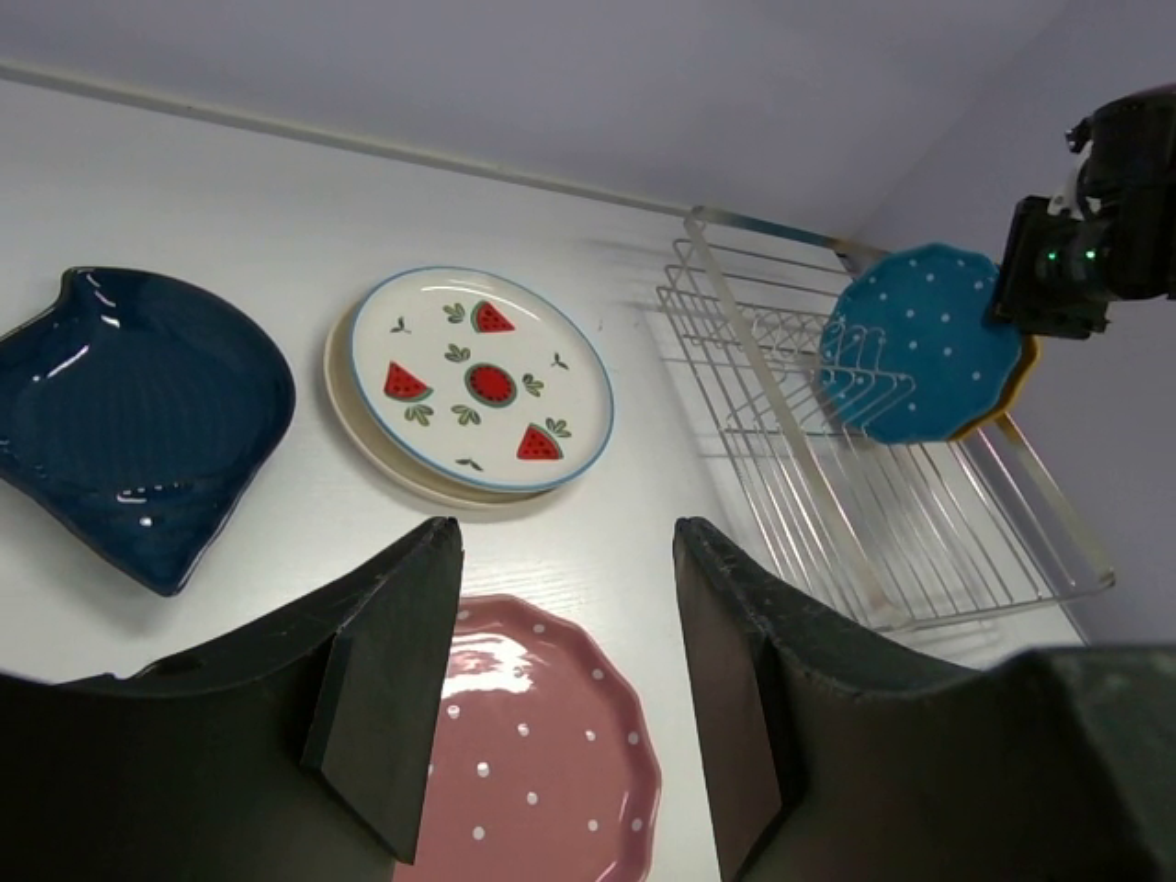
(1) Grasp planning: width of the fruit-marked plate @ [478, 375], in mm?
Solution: roughly 201 mm
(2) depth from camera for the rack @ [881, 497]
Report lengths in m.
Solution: roughly 0.719 m
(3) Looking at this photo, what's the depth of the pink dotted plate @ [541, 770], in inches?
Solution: roughly 15.9 in
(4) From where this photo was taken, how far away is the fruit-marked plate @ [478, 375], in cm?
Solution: roughly 53.7 cm
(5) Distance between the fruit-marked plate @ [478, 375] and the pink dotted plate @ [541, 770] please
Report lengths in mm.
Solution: roughly 277 mm
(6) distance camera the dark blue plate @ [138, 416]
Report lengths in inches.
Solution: roughly 15.5 in
